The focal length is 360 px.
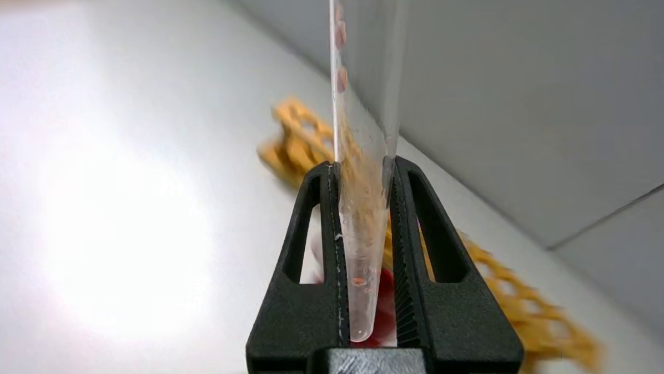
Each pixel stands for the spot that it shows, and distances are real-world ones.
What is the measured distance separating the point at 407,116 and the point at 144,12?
43.9 cm

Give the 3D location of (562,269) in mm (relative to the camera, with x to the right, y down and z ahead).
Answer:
(335, 120, 522)

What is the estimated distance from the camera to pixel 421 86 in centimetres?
52.6

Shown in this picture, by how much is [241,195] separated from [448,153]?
0.323m

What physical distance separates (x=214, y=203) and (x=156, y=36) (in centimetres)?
30.0

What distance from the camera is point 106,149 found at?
396mm

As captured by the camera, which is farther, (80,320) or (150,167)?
(150,167)

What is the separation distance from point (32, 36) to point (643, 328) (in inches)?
35.79

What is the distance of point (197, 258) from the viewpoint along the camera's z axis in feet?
1.178

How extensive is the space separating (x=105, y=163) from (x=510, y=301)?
1.436 ft

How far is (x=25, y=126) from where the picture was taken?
0.380 m

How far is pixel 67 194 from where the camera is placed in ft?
1.157

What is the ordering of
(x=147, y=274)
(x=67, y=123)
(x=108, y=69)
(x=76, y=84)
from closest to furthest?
1. (x=147, y=274)
2. (x=67, y=123)
3. (x=76, y=84)
4. (x=108, y=69)

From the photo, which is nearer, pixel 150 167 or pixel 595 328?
pixel 150 167

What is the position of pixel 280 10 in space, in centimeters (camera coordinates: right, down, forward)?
(-8.6, -29.3, 60.0)

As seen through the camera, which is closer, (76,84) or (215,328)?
(215,328)

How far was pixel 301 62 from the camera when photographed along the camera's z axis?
0.611m

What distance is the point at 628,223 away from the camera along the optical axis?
453 millimetres

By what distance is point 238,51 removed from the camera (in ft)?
1.881

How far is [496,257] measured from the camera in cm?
49.1

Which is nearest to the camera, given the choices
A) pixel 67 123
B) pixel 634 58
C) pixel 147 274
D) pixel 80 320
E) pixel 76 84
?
pixel 80 320

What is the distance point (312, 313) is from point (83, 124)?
0.435 meters

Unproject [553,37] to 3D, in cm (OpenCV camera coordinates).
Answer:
(24.6, -16.6, 39.8)
